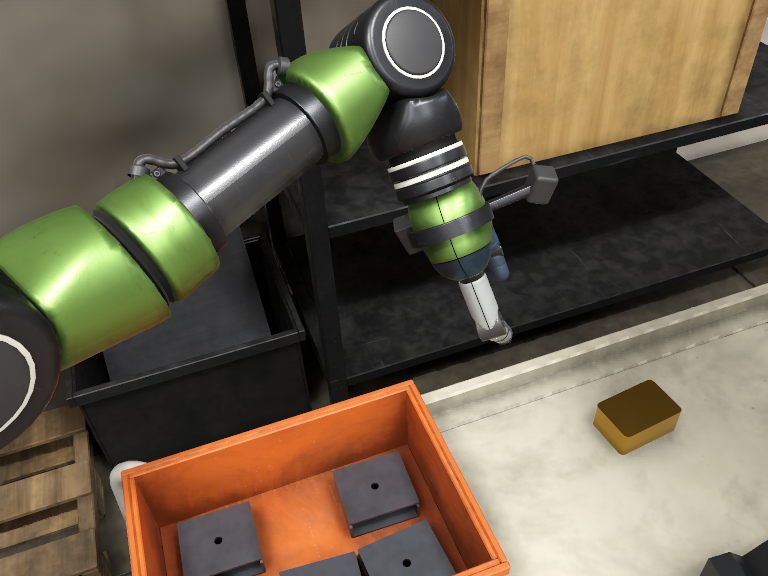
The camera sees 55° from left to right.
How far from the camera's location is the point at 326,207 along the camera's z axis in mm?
1631

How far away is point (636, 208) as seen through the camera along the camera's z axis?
2398 mm

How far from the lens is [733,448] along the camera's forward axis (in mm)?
611

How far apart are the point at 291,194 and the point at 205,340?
0.573 meters

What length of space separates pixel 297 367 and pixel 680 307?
3.984 feet

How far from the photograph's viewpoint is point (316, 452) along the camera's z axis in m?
0.588

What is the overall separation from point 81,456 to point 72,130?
852 millimetres

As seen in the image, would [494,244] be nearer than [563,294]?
Yes

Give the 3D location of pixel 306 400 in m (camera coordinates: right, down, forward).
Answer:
(-0.211, 0.307, 1.991)

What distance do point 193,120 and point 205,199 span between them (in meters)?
1.709

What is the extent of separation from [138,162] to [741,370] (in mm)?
552

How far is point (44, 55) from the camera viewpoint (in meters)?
1.802

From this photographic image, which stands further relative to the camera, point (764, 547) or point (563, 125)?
point (563, 125)

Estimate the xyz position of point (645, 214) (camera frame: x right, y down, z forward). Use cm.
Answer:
(85.0, -23.9, 237.2)

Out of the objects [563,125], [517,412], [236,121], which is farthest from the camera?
[563,125]

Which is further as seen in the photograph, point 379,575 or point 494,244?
point 494,244

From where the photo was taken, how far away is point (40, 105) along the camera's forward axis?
1.874 meters

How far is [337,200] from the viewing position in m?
1.649

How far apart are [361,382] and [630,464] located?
152.9cm

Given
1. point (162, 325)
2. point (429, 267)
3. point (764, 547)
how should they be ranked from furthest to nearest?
point (429, 267) → point (162, 325) → point (764, 547)

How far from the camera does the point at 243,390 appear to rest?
1.879 m

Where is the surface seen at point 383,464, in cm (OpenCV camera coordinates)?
(0.0, 14.2, 58.6)

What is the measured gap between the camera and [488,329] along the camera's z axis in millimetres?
571
